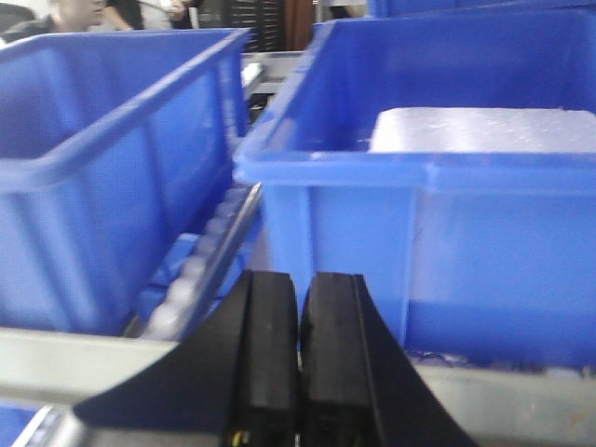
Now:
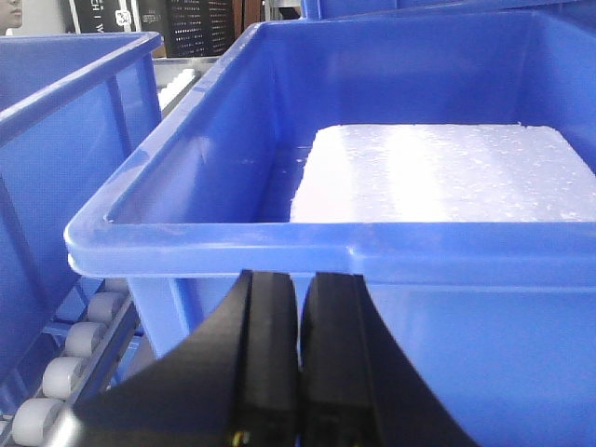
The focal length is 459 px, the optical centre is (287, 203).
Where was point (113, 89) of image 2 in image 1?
[216, 75]
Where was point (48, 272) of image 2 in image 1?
[176, 212]
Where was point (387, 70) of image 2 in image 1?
[443, 61]
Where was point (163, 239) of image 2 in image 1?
[305, 159]
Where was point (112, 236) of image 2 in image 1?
[269, 156]
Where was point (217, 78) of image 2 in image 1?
[310, 63]
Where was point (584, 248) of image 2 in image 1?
[583, 164]
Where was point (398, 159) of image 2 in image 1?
[452, 134]
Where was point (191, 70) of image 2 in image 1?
[256, 64]
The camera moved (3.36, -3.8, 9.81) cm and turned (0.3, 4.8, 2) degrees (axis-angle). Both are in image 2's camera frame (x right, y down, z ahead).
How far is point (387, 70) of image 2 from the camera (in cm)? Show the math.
In image 1: (443, 61)
Lens distortion: small
Corrected for the turn = (443, 61) rotated by (-0.3, -4.8, -2) degrees = (396, 62)
Disparity in x = 396 − 387 = 9 px, too small to triangulate
Estimated depth ≈ 57.5 cm
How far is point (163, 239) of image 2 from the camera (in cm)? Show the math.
In image 1: (305, 159)
Lens distortion: small
Corrected for the turn = (305, 159) rotated by (-0.3, -4.8, -2) degrees = (265, 161)
Disparity in x = 265 − 163 = 102 px
Pixels from centre = 265 − 287 = -22 px
Depth = (focal length × move right − pixels from centre × move ahead) / disparity = (459 × 3.36 − (-22) × 9.81) / 102 = (1542.24 − (-215.82)) / 102 = 1758.06 / 102 = 17.2 cm
